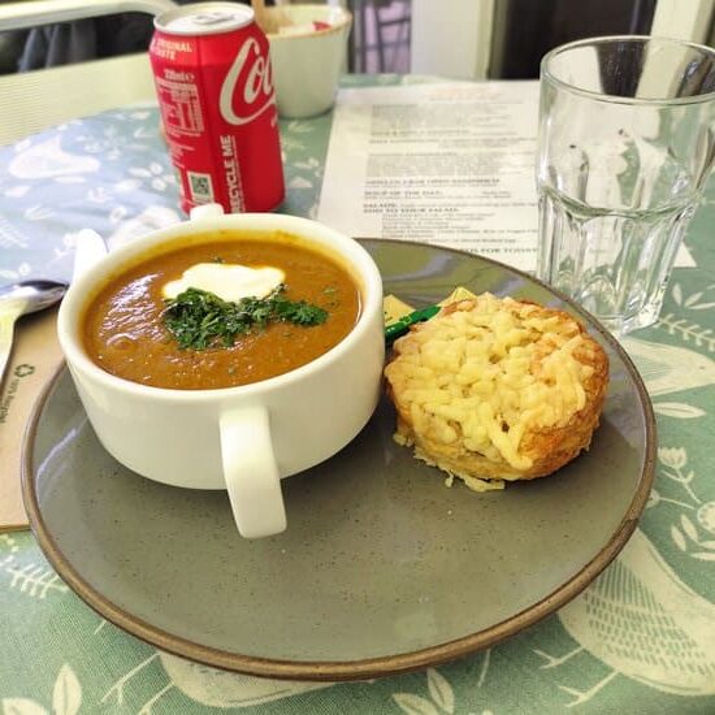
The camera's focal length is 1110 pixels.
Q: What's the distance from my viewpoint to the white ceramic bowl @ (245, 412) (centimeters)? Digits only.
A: 39.1
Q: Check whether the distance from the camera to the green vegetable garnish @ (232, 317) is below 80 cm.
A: Yes.
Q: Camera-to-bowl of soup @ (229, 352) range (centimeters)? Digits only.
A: 42.8
